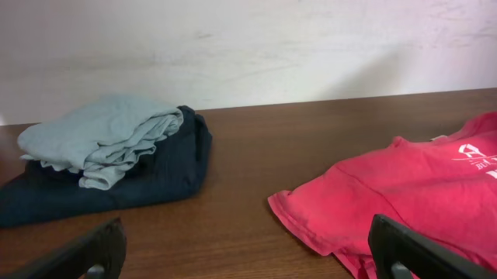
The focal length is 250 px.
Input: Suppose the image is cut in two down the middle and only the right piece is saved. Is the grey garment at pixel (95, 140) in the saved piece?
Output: no
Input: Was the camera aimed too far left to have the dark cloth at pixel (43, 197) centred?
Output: no
